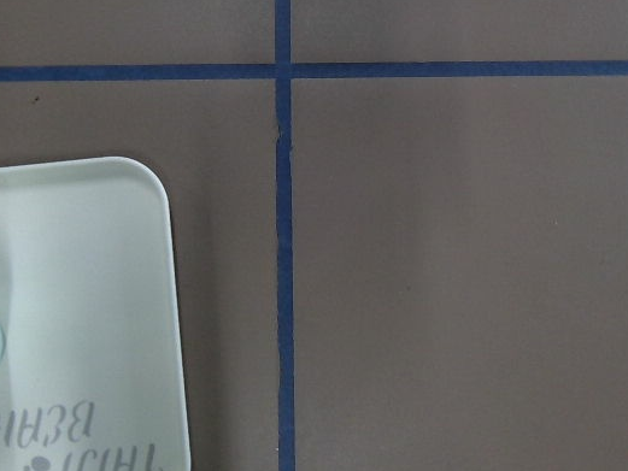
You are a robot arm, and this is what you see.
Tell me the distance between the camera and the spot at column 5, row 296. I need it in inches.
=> 13.8 inches
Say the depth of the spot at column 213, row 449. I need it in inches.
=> 13.8 inches
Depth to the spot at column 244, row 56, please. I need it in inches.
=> 14.2 inches
